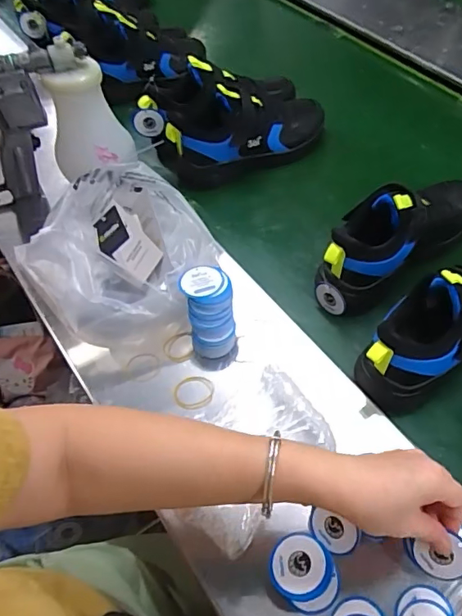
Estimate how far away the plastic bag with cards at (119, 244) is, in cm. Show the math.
Opposite edges: (75, 183), (185, 331)
Real size across the line of sight ≈ 22.1 cm
Apparent size = sqrt((185 - 75)^2 + (331 - 183)^2) = 184 px
Focal length ≈ 490 px
Depth = focal length * real size / apparent size = 490 * 22.1 / 184 = 58.9 cm
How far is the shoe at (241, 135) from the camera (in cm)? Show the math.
Opposite edges: (158, 157), (319, 104)
Real size across the line of sight ≈ 27.8 cm
Apparent size = sqrt((319 - 158)^2 + (157 - 104)^2) = 169 px
Depth = focal length * real size / apparent size = 490 * 27.8 / 169 = 80.6 cm
